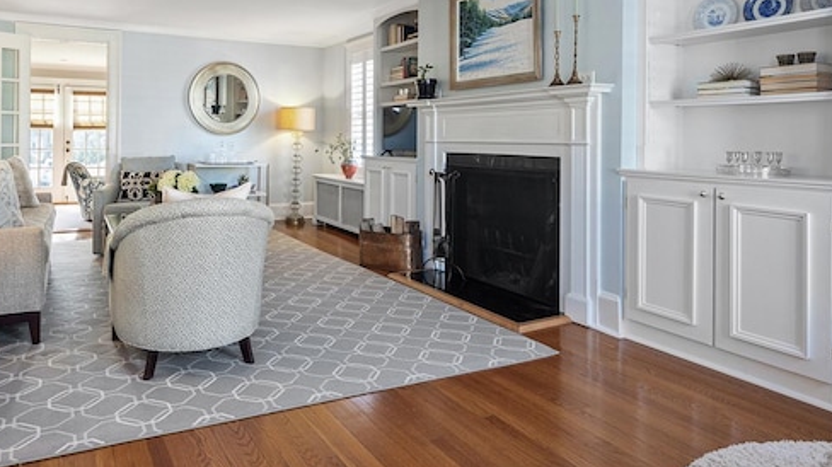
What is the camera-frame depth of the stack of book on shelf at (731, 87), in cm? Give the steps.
Edges: (696, 89), (758, 87)
Real size parallel to the image plane ~ 31.2 cm
Size in the image = sqrt((758 - 696)**2 + (89 - 87)**2) = 62 px
Focal length ~ 610 px
Distance from the camera = focal length * real size / size in the image = 610 * 31.2 / 62 = 307.0 cm
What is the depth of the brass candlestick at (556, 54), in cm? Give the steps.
Edges: (554, 30), (558, 86)
Real size parallel to the image plane ~ 35.3 cm
Size in the image = sqrt((558 - 554)**2 + (86 - 30)**2) = 56 px
Distance from the camera = focal length * real size / size in the image = 610 * 35.3 / 56 = 384.5 cm
